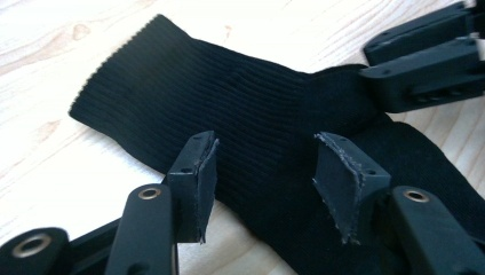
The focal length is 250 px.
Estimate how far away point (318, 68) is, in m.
0.151
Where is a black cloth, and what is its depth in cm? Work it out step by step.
Position in the image: (175, 88)
Edges: (243, 220), (349, 66)
Size in the image = √((349 - 243)² + (220 - 66)²) = 187 px
Actual size ≈ 8.2 cm
Depth = focal length × actual size / size in the image = 250 × 8.2 / 187 = 11.0 cm
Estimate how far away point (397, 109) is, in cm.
10.5
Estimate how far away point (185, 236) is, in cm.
7.3
